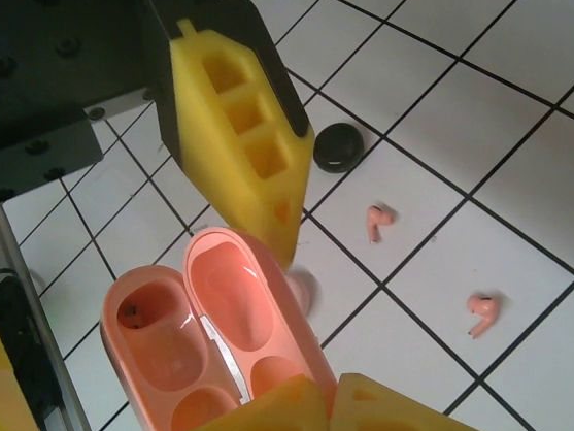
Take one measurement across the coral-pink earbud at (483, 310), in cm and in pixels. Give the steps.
True size ≈ 2.6 cm
Edge pixels: (483, 296), (483, 332)
Size in pixels = 332 − 296 = 36 px
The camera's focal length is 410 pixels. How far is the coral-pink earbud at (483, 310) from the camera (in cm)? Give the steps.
Distance = focal length × true size / size in pixels = 410 × 2.6 / 36 = 29.6 cm
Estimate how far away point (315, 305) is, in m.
0.348
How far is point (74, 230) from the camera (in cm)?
50.4
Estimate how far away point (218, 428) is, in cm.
6.8
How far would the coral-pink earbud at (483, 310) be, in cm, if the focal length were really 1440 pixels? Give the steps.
Distance = focal length × true size / size in pixels = 1440 × 2.6 / 36 = 104.0 cm
